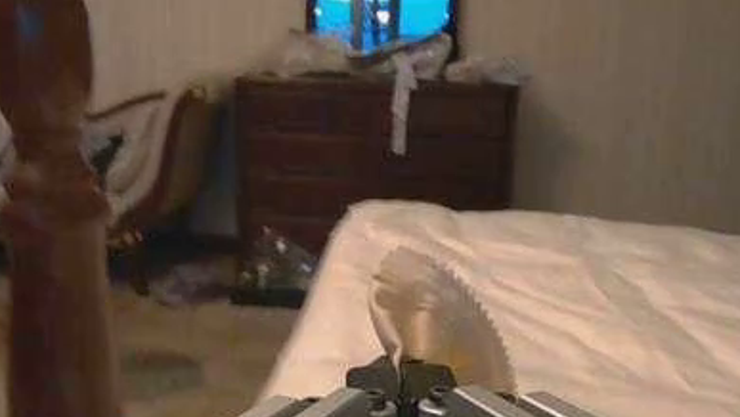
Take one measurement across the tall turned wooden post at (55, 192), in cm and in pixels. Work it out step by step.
True span ≈ 7.0 cm
Endpoints: (7, 196), (99, 189)
Span in pixels = √((99 − 7)² + (196 − 189)²) = 92 px
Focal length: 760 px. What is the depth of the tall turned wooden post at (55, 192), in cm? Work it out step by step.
Depth = focal length × true span ÷ span in pixels = 760 × 7.0 ÷ 92 = 57.8 cm
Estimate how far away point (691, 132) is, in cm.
358.7
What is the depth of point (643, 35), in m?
3.52
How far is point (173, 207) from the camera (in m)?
3.16
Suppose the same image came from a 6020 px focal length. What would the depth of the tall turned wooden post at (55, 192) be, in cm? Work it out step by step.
Depth = focal length × true span ÷ span in pixels = 6020 × 7.0 ÷ 92 = 458.0 cm
